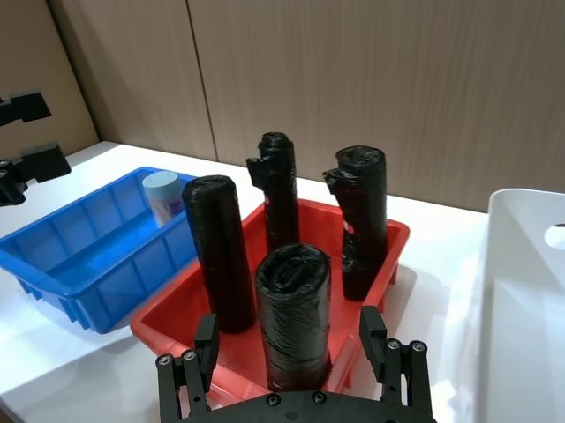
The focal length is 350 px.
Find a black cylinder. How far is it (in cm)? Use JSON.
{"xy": [208, 196], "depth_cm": 27.6}
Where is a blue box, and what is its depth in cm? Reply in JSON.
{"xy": [97, 256], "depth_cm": 47.8}
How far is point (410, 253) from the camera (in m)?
0.447
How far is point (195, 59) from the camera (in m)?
0.623
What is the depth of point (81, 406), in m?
0.307
